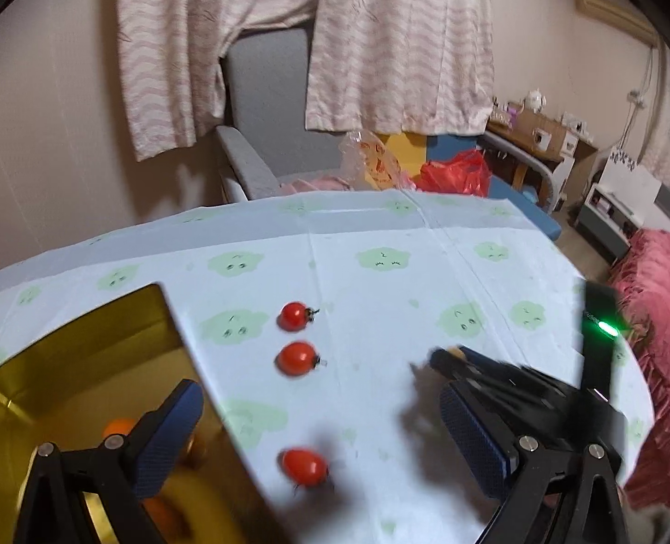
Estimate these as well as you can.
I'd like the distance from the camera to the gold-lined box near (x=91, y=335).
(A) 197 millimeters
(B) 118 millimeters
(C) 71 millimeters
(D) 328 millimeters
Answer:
A
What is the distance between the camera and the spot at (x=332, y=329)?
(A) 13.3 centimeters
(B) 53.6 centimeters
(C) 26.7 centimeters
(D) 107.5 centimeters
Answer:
C
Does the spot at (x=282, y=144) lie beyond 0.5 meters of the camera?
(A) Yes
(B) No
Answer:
A
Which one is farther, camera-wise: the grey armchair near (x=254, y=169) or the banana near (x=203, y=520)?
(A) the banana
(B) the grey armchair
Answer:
B
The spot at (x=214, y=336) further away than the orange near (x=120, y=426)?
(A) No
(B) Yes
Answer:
B
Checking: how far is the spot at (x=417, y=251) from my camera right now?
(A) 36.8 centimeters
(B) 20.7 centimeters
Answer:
A
